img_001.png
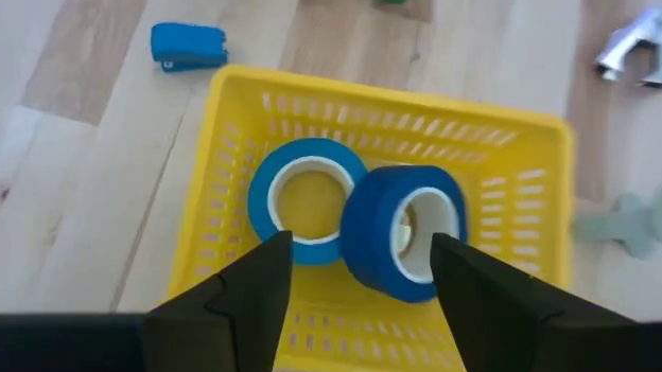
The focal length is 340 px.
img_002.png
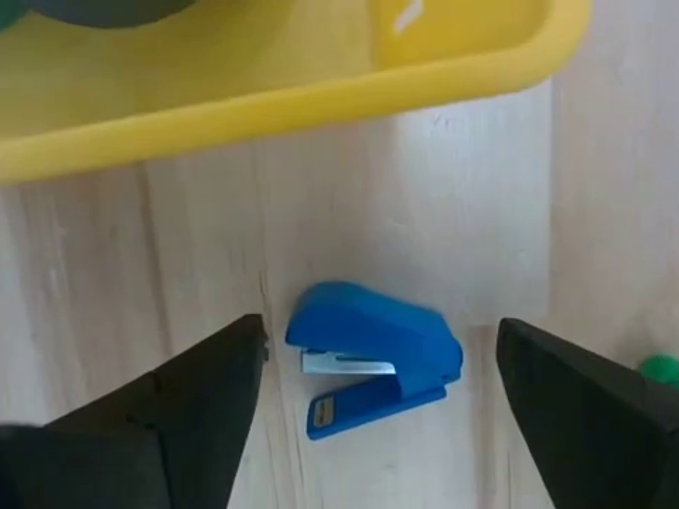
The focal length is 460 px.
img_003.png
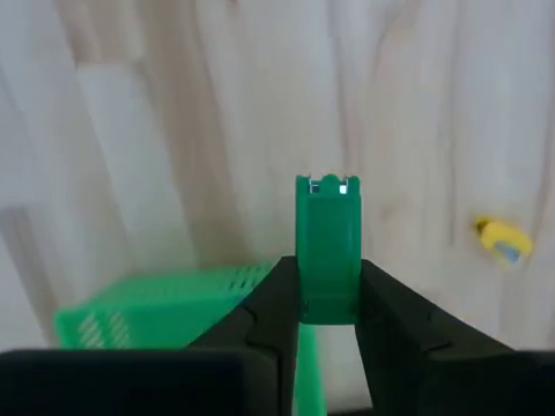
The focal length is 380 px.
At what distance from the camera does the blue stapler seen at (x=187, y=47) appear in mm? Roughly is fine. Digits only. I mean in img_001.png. 182
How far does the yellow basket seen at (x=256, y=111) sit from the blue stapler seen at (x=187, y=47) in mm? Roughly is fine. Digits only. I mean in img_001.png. 63
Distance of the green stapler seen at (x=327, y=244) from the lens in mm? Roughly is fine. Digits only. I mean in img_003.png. 95
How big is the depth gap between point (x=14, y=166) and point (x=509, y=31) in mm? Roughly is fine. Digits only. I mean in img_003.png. 33
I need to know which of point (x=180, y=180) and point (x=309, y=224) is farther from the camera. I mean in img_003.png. point (x=180, y=180)
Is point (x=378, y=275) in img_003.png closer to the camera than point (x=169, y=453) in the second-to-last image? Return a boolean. False
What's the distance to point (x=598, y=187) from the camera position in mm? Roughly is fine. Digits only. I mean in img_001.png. 201
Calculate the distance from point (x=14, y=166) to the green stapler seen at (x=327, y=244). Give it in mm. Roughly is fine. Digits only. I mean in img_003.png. 240
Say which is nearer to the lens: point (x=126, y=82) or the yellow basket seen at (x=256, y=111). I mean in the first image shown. yellow basket seen at (x=256, y=111)
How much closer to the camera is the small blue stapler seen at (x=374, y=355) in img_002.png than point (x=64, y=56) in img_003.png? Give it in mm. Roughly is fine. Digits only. 124
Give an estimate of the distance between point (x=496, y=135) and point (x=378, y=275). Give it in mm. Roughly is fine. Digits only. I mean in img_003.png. 192
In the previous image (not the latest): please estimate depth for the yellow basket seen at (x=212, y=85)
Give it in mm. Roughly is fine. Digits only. 103
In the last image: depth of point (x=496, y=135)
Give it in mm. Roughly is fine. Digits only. 233
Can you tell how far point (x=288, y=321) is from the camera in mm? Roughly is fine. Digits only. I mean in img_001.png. 160
